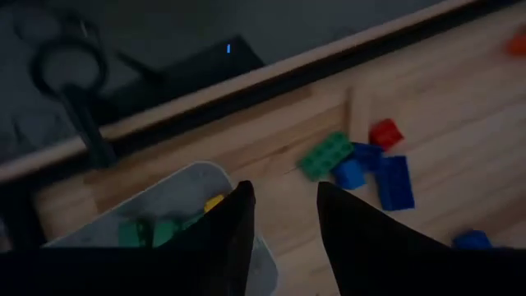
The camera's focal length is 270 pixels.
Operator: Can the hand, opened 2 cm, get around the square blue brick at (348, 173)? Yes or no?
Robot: No.
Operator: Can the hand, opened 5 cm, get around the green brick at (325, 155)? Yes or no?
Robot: Yes.
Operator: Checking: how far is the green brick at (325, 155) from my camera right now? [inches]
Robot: About 12.3 in.
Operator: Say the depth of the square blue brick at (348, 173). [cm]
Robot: About 30.2 cm from the camera.
